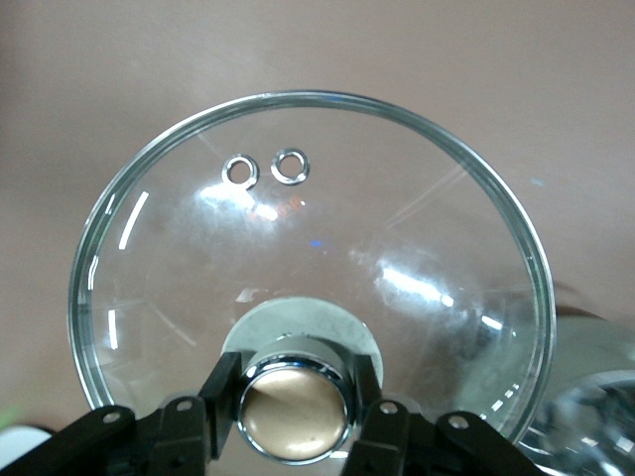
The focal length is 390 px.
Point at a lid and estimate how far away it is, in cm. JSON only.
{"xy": [435, 292], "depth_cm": 22.4}
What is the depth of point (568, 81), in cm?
40.6
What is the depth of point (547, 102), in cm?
41.1
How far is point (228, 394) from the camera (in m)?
0.137
